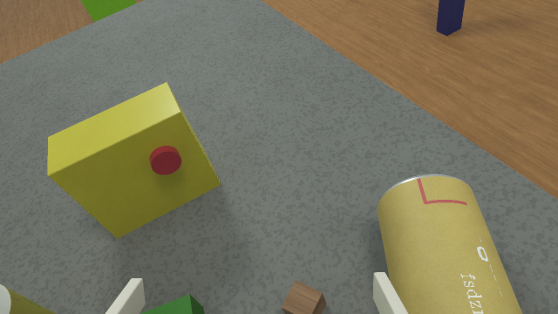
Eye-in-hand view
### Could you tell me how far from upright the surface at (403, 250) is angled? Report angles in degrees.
44

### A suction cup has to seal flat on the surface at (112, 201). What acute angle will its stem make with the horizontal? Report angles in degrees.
0

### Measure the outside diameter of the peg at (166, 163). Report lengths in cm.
2.0

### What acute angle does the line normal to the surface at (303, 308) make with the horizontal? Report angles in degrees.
90

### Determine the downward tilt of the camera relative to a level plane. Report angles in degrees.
46

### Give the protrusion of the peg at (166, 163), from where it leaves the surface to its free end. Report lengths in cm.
0.7

